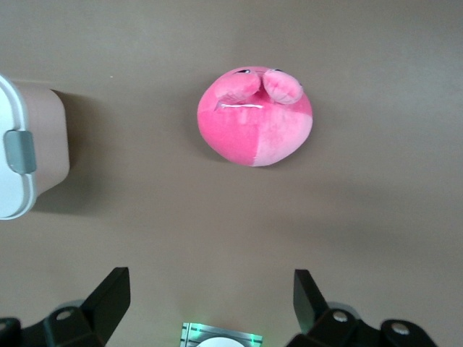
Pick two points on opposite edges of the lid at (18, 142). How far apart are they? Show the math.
Real size ≈ 19.9 cm
Edges: (18, 91), (18, 216)
Size in pixels = 216 - 91 = 125 px
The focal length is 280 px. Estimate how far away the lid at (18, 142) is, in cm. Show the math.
Distance from the camera = focal length × real size / size in pixels = 280 × 19.9 / 125 = 44.6 cm
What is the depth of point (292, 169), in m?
0.553
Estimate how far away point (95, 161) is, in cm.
57.5
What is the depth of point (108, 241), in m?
0.622
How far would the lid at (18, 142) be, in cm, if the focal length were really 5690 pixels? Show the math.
Distance from the camera = focal length × real size / size in pixels = 5690 × 19.9 / 125 = 905.8 cm
